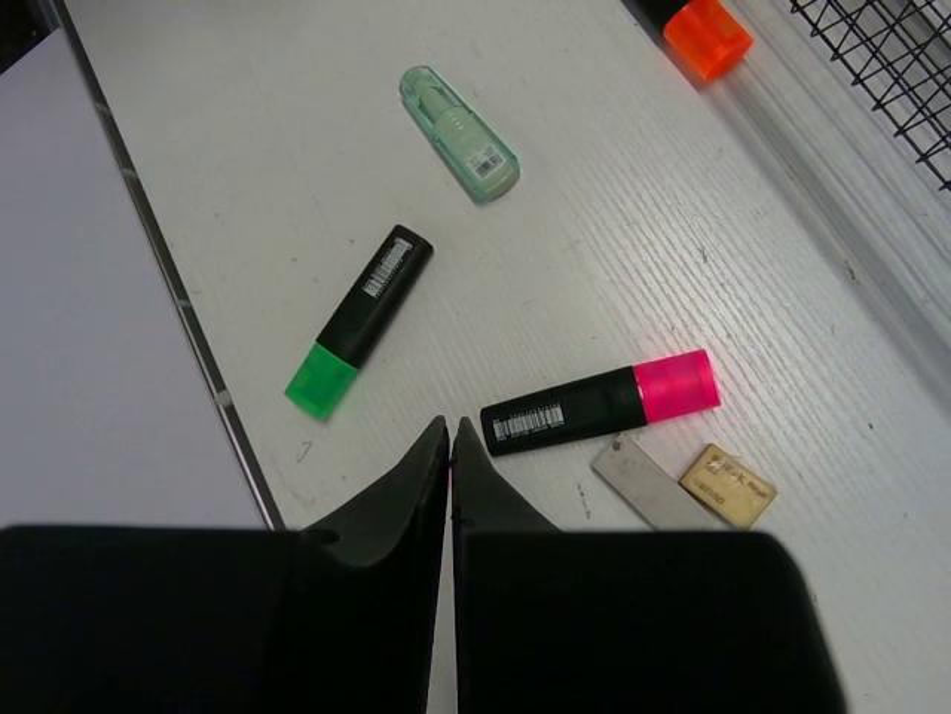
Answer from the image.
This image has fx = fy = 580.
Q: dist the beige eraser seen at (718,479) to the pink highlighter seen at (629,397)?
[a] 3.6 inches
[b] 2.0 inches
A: b
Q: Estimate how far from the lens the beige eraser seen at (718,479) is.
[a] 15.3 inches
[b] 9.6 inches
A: b
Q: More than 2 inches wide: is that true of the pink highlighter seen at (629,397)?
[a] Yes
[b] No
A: b
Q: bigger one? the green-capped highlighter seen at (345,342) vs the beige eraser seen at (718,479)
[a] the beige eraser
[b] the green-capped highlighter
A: b
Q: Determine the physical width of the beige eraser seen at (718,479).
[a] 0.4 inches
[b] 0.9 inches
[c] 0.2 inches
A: b
